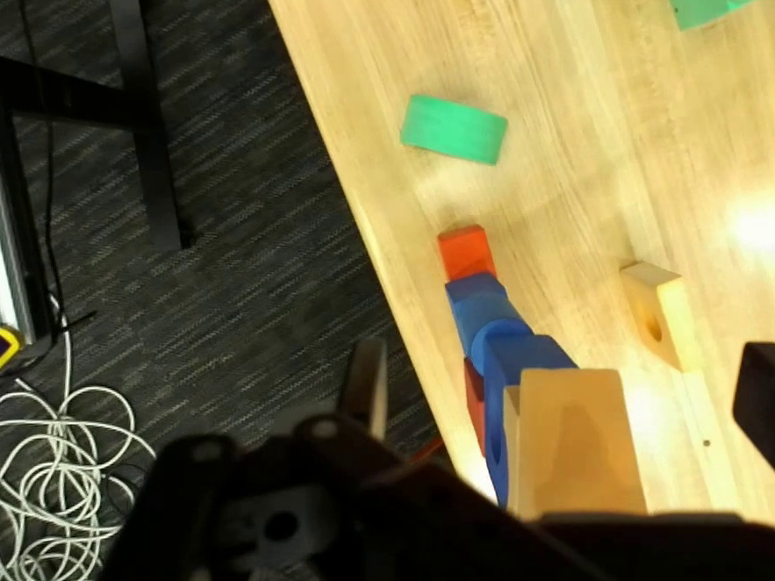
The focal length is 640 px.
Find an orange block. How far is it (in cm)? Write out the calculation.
Location: (462, 245)
Endpoints: (442, 260), (489, 248)
Size in the image = sqrt((489 - 442)**2 + (260 - 248)**2) = 49 px
Physical size ~ 3.7 cm
Distance = focal length * physical size / size in the image = 640 * 3.7 / 49 = 48.3 cm
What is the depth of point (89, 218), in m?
1.415
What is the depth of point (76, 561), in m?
1.529
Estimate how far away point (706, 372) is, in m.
0.585
